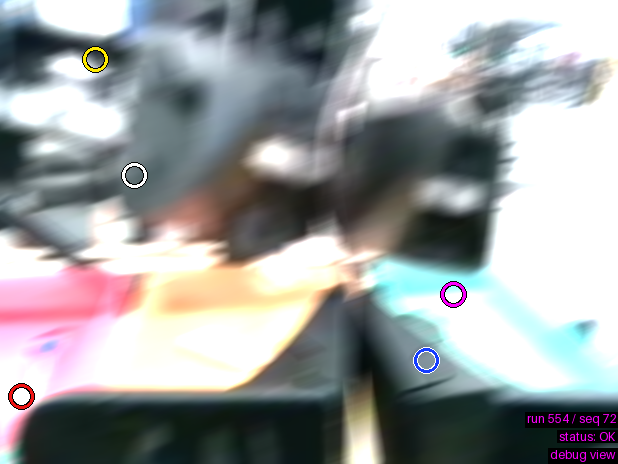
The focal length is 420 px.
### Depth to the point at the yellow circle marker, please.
14.0cm.

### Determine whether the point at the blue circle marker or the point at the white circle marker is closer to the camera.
The point at the blue circle marker.

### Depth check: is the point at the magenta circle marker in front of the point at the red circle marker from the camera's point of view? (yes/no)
No.

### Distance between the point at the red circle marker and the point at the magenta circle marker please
54.4cm.

